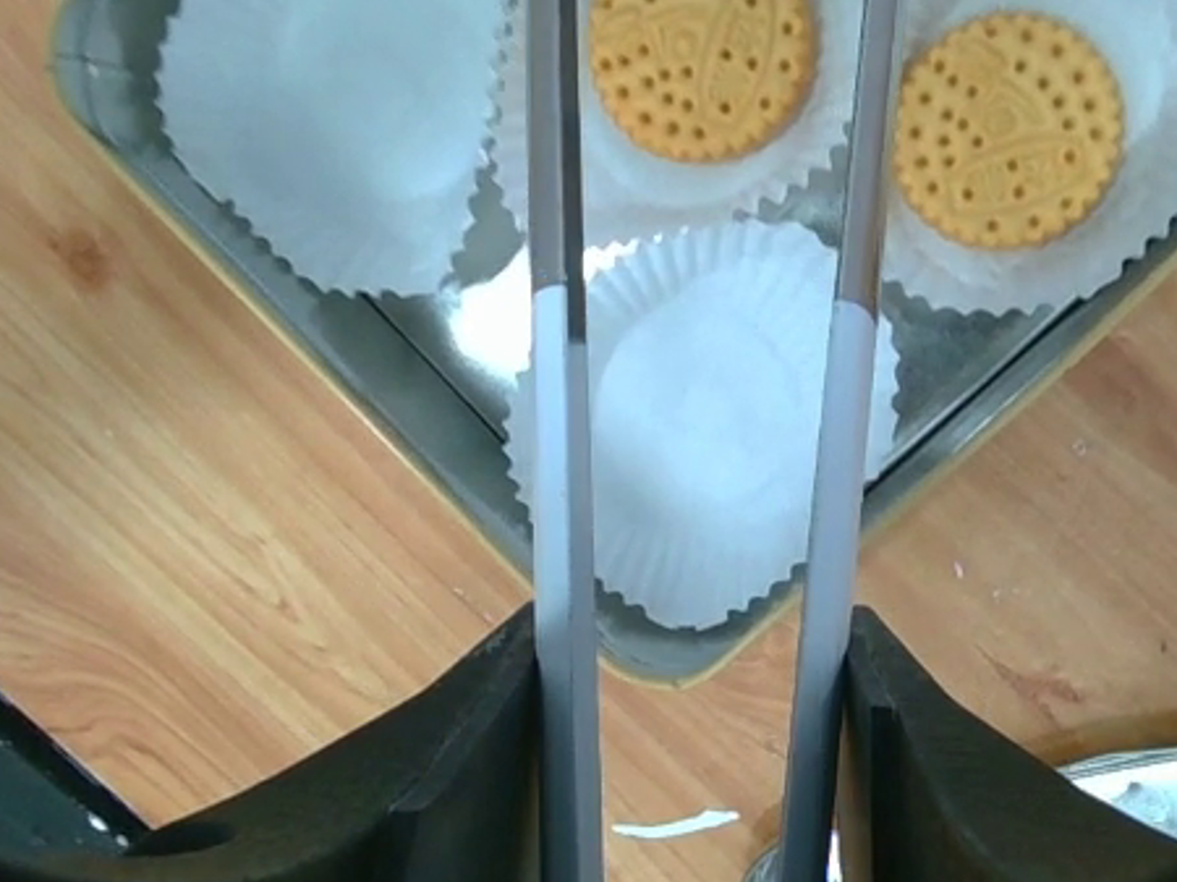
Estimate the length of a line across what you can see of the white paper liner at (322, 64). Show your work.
Physical size ≈ 6.7 cm
Edge pixels: (166, 41), (487, 90)
Size in the image = √((487 − 166)² + (90 − 41)²) = 325 px
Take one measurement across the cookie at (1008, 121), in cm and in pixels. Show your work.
Physical size ≈ 4.7 cm
Edge pixels: (1008, 11), (1008, 247)
Size in the image = 247 − 11 = 236 px
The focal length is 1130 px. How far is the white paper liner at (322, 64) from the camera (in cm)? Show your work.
Distance from the camera = focal length × physical size / size in the image = 1130 × 6.7 / 325 = 23.3 cm
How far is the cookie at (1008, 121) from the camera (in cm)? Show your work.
Distance from the camera = focal length × physical size / size in the image = 1130 × 4.7 / 236 = 22.5 cm
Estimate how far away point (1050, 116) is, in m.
0.232
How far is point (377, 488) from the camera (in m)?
0.286
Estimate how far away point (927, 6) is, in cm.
23.3
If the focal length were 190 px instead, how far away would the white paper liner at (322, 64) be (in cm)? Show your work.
Distance from the camera = focal length × physical size / size in the image = 190 × 6.7 / 325 = 3.9 cm
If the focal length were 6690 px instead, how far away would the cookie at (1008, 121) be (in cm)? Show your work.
Distance from the camera = focal length × physical size / size in the image = 6690 × 4.7 / 236 = 133.2 cm
